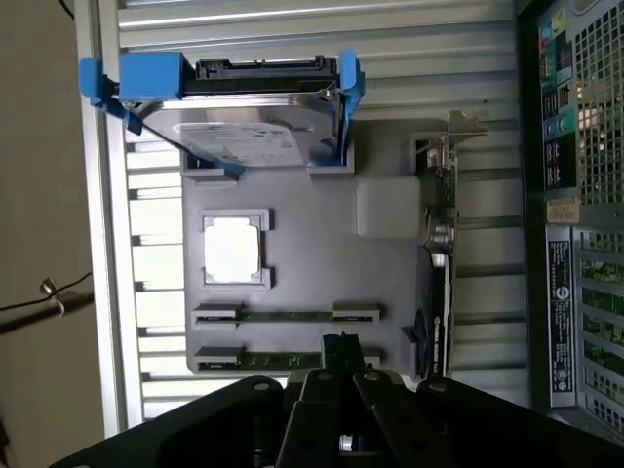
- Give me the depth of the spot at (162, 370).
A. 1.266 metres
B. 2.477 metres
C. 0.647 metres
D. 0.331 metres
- D. 0.331 metres
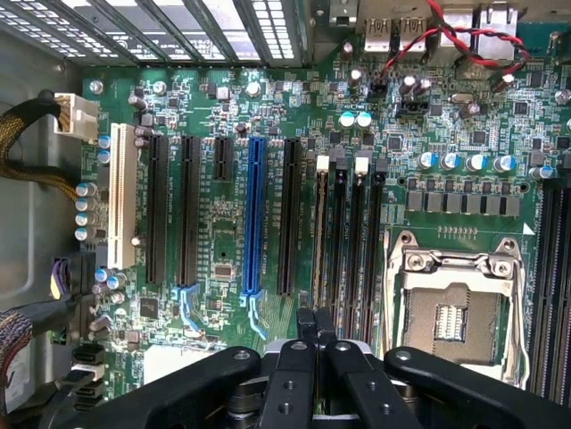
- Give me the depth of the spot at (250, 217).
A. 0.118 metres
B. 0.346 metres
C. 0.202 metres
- C. 0.202 metres
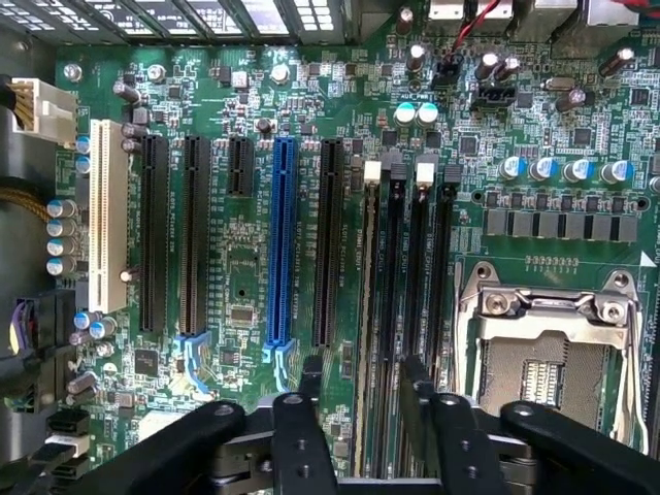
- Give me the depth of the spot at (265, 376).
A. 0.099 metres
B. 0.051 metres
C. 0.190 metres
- C. 0.190 metres
